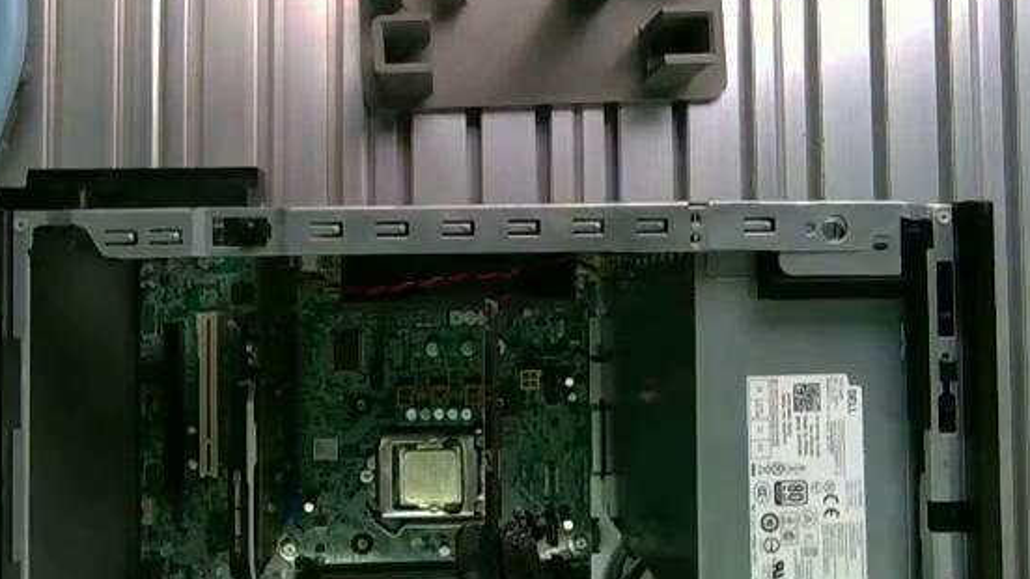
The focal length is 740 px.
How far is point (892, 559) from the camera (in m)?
0.264
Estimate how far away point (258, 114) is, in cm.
41.9
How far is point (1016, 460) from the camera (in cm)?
42.7
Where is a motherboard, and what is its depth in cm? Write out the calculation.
Pixel: (316, 391)
Edge pixels: (142, 468), (592, 468)
Size in pixels = 592 - 142 = 450 px
True size ≈ 24.3 cm
Distance from the camera = focal length · true size / size in pixels = 740 · 24.3 / 450 = 40.0 cm
